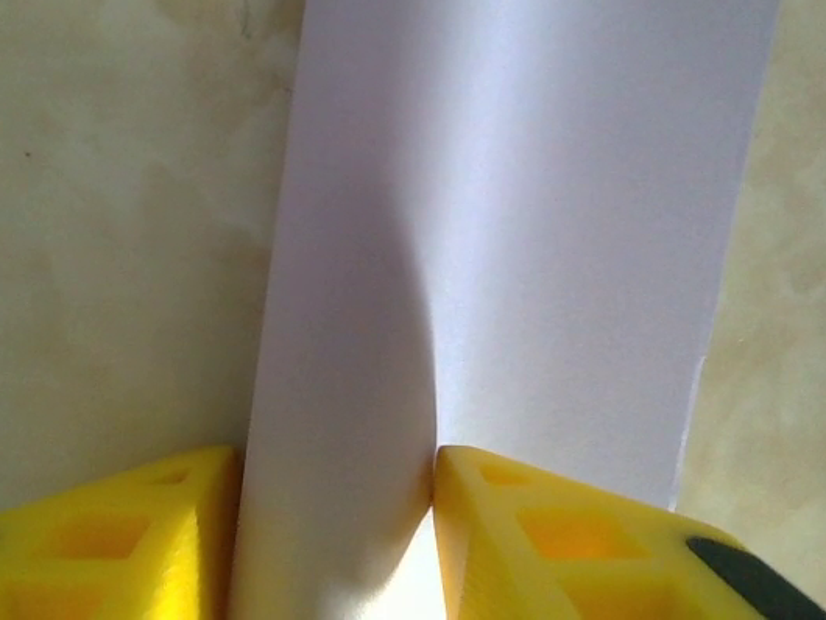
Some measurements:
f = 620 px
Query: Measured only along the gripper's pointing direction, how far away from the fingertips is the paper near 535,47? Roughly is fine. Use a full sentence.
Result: Along where the gripper points, the separation between its tips and the paper near 535,47 is 3 centimeters.
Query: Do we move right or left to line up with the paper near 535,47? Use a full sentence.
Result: To line up with the paper near 535,47, the gripper must shift right.
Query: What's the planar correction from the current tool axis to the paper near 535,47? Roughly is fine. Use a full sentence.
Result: Aligning the claw with the paper near 535,47 in the gripper's own frame takes 3 centimeters right and 6 centimeters up.
